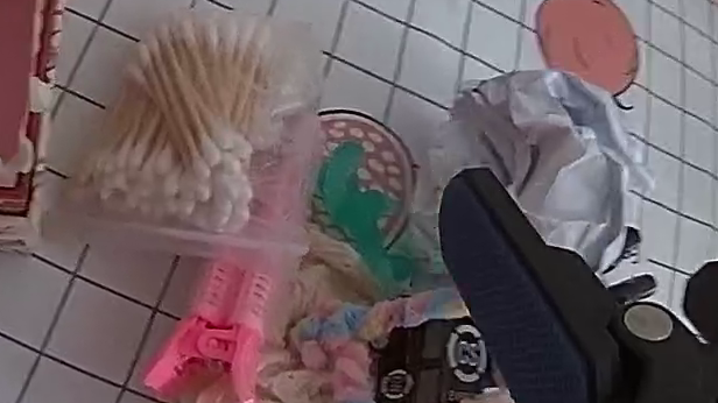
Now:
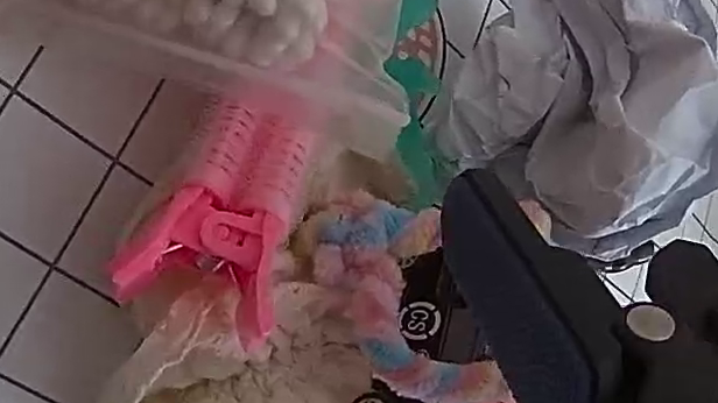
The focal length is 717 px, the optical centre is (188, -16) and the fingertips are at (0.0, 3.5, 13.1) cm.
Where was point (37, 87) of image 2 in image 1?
[92, 271]
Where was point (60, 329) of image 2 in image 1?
out of view
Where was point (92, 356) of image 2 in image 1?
out of view
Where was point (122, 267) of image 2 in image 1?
[150, 375]
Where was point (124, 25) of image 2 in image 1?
[133, 221]
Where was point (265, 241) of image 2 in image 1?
[239, 344]
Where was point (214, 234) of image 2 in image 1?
[207, 345]
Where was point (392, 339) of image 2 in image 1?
[360, 399]
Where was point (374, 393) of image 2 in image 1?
out of view
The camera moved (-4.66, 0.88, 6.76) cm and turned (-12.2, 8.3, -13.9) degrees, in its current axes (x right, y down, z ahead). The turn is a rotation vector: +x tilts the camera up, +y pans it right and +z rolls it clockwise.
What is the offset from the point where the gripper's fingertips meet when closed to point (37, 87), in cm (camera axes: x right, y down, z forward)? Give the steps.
Same point in image 1: (92, 271)
Lens distortion: too large to triangulate
Depth ≈ 16.1 cm
Right of the camera = (x - centre x) * depth / focal length = (37 - 188) * 16.1 / 717 = -3.4 cm
Down from the camera = (y - centre y) * depth / focal length = (87 - (-16)) * 16.1 / 717 = 2.3 cm
From the fingertips = (right, down, depth) - fingertips = (-3.4, 2.3, 16.1) - (0.0, 3.5, 13.1) = (-3.4, -1.2, 3.0) cm
Between the fingers? no
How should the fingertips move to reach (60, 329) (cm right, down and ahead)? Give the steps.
Same point in image 1: out of view, so can't triangulate
Depth ≈ 15.1 cm
Right of the camera ≈ -3.0 cm
Down from the camera ≈ 8.0 cm
From the fingertips = (right, down, depth) - fingertips = (-3.0, 8.0, 15.1) - (0.0, 3.5, 13.1) = (-3.0, 4.5, 2.0) cm
Between the fingers? no
